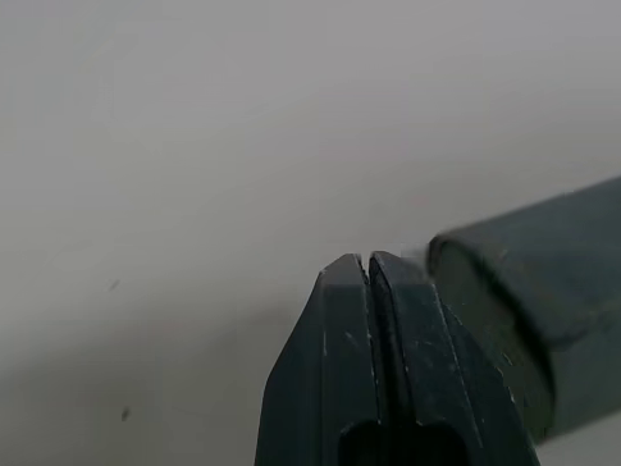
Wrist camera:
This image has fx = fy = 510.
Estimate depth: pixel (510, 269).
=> Approximately 0.110 m.
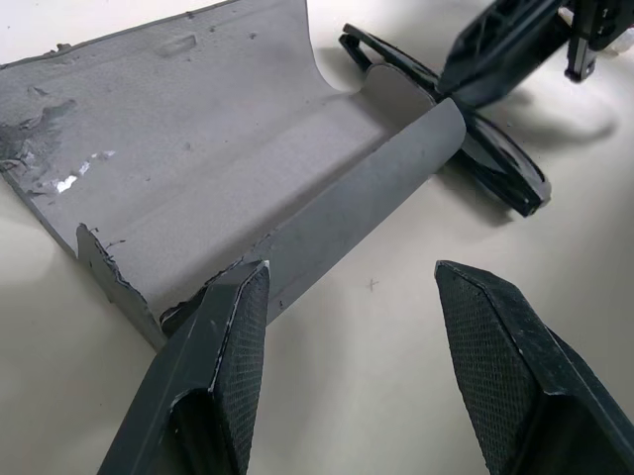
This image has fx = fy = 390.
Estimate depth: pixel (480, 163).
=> Approximately 0.179 m.
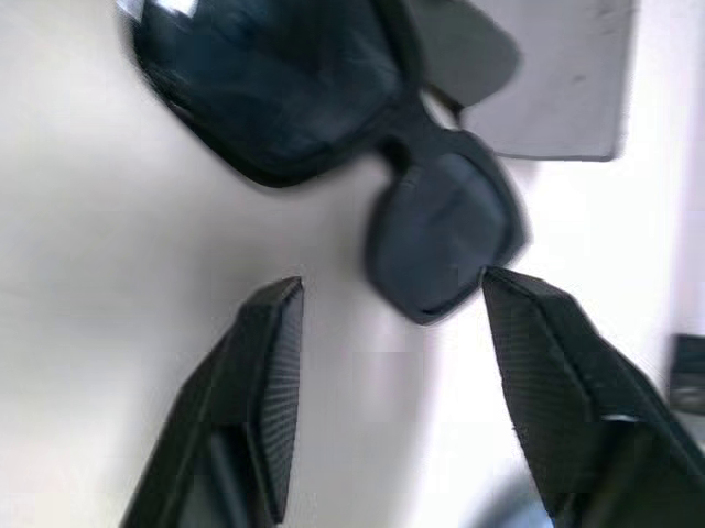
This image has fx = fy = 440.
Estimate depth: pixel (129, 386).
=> Approximately 0.088 m.
